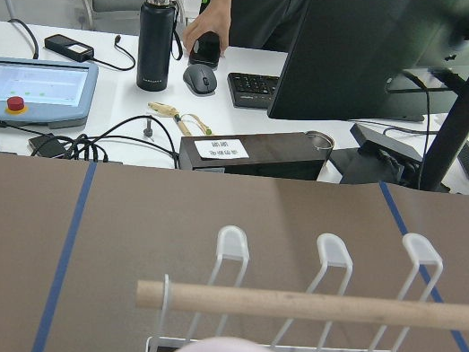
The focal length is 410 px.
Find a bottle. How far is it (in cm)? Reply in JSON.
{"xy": [158, 10], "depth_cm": 82.4}
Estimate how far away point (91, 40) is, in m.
1.10
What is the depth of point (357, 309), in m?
0.21
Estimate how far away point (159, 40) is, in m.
0.86
